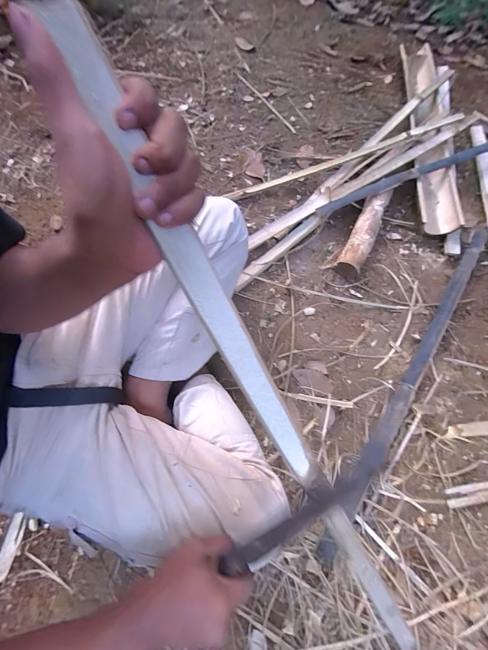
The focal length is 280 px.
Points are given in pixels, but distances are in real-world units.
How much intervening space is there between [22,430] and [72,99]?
357 millimetres

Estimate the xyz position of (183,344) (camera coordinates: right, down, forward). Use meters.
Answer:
(-0.108, 0.035, 0.504)

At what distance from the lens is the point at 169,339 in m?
0.486

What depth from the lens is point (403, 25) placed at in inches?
48.93

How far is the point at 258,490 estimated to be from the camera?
400 millimetres

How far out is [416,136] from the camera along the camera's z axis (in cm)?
80.5

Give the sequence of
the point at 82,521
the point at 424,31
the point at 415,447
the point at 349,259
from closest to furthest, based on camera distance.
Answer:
the point at 82,521 < the point at 415,447 < the point at 349,259 < the point at 424,31

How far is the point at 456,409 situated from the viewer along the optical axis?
24.14 inches

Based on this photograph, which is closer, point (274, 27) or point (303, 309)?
point (303, 309)

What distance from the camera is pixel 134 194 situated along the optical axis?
7.14 inches

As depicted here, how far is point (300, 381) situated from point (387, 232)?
50.1 centimetres

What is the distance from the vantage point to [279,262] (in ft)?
2.417

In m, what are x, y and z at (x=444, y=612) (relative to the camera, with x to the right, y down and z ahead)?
(0.342, 0.492, 0.479)

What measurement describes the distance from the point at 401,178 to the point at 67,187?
2.896 feet

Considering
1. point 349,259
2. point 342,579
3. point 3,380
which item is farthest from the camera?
point 349,259

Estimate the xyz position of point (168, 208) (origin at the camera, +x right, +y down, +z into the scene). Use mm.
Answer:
(-52, -80, 191)

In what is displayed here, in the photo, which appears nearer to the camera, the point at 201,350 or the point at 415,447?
the point at 201,350

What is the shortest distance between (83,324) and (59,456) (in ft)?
0.585

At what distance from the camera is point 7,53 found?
1.072 metres

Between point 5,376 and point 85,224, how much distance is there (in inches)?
10.29

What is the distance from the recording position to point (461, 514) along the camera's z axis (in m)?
0.541

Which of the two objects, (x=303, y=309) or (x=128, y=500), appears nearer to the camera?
(x=128, y=500)

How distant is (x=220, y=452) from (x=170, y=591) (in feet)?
0.559
